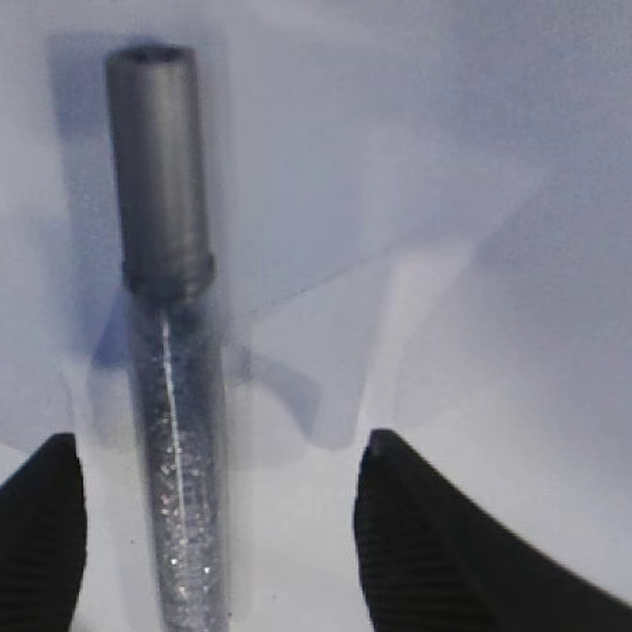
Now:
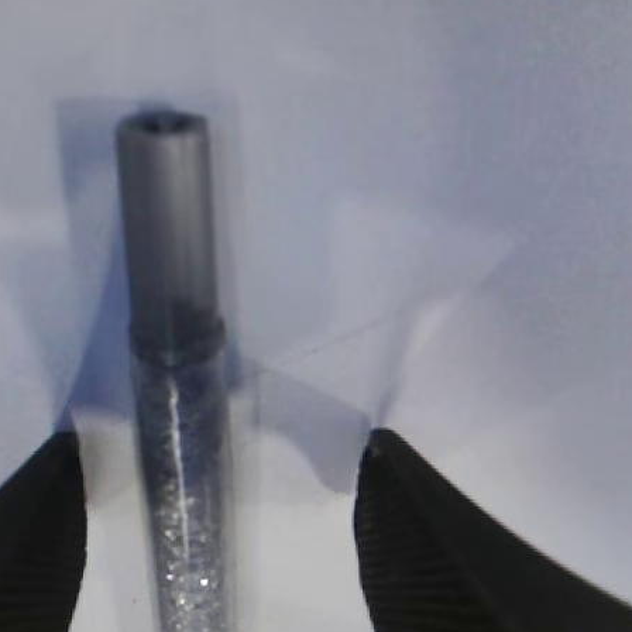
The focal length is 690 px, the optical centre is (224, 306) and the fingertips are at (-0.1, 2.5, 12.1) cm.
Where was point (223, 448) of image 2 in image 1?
[215, 384]
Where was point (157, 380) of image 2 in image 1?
[149, 313]
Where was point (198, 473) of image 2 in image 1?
[190, 407]
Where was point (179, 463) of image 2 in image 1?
[172, 396]
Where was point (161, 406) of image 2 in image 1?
[153, 339]
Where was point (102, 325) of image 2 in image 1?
[95, 262]
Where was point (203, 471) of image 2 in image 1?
[196, 406]
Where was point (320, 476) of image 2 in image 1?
[315, 428]
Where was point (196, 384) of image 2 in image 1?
[188, 318]
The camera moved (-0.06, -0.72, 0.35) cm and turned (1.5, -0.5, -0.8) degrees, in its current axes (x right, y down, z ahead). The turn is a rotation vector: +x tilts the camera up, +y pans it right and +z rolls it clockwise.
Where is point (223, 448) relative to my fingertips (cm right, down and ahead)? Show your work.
Match in image 1: (215, 384)
Lens distortion: small
With the camera's turn undone = (215, 384) rotated by (-1.5, 0.5, 0.8) degrees = (220, 402)
Disparity in y = 402 - 448 = -46 px
Pixels from centre = 402 - 306 = 96 px
Depth = (focal length * move down - pixels from centre * move ahead) / disparity = (690 * (-0.72) - 96 * 0.35) / (-46) = (-496.8 - 33.6) / (-46) = -530.4 / (-46) = 11.5 cm
Right of the camera = (x - centre x) * depth / focal length = (223 - 224) * 11.5 / 690 = 0.0 cm
Down from the camera = (y - centre y) * depth / focal length = (448 - 306) * 11.5 / 690 = 2.4 cm
Offset = (right, down, depth) - fingertips = (0.0, 2.4, 11.5) - (-0.1, 2.5, 12.1) = (0.1, -0.1, -0.6) cm
Would closing now pinch that exact spot? yes
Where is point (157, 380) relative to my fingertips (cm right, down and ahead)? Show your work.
Match in image 1: (149, 313)
Lens distortion: small
With the camera's turn undone = (149, 313) rotated by (-1.5, 0.5, 0.8) degrees = (155, 330)
Disparity in y = 330 - 380 = -50 px
Pixels from centre = 330 - 306 = 24 px
Depth = (focal length * move down - pixels from centre * move ahead) / disparity = (690 * (-0.72) - 24 * 0.35) / (-50) = (-496.8 - 8.4) / (-50) = -505.2 / (-50) = 10.1 cm
Right of the camera = (x - centre x) * depth / focal length = (157 - 224) * 10.1 / 690 = -1.0 cm
Down from the camera = (y - centre y) * depth / focal length = (380 - 306) * 10.1 / 690 = 1.1 cm
Offset = (right, down, depth) - fingertips = (-1.0, 1.1, 10.1) - (-0.1, 2.5, 12.1) = (-0.9, -1.4, -2.0) cm
Would closing now pinch that exact spot? no
